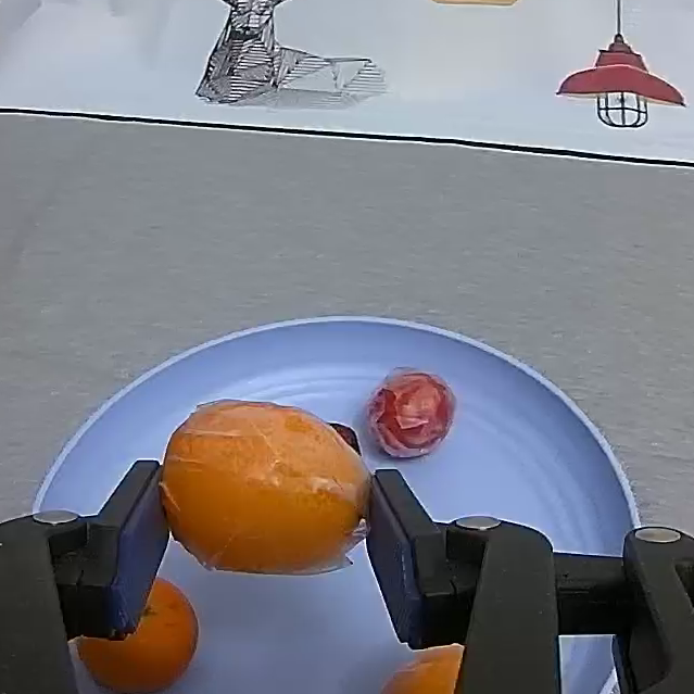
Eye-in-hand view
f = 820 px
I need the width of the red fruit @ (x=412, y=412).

3.1 cm

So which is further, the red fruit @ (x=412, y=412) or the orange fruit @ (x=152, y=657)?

the red fruit

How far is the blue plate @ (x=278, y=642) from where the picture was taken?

24.2 cm

